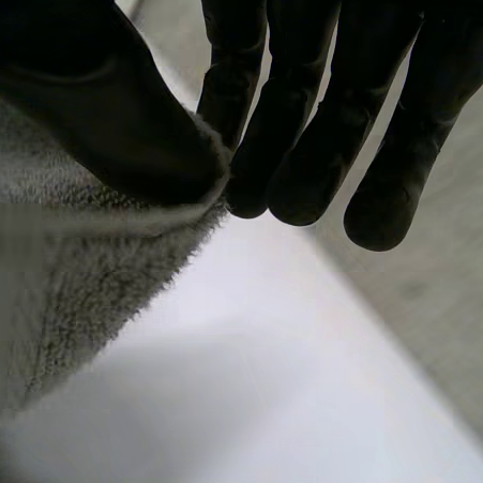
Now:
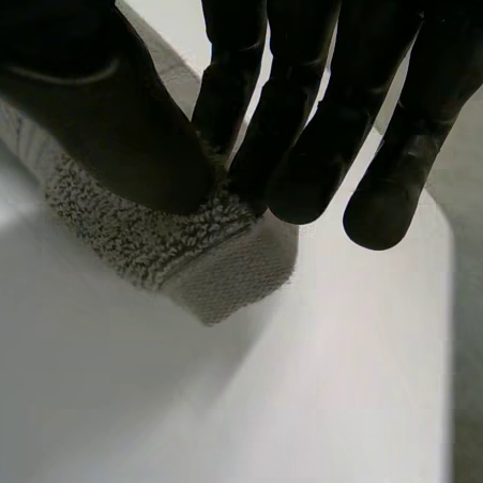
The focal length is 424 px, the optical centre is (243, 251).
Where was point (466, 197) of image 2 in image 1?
out of view
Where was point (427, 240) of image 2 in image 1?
out of view
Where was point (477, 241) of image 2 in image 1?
out of view
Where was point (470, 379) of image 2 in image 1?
out of view
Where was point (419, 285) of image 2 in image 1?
out of view
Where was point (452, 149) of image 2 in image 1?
out of view
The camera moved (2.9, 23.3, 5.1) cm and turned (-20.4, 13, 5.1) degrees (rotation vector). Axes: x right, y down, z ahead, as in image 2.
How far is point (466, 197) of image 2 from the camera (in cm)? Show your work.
In image 1: out of view, so can't triangulate
Depth by eye ~ 59.6 cm
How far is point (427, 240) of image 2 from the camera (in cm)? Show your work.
In image 1: out of view, so can't triangulate
Depth by eye ~ 51.4 cm
